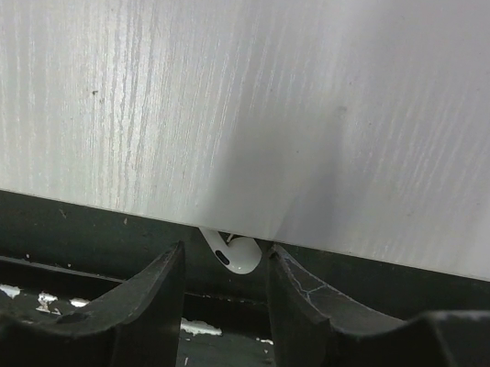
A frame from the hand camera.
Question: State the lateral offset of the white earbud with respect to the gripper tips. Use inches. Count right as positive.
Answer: +0.3

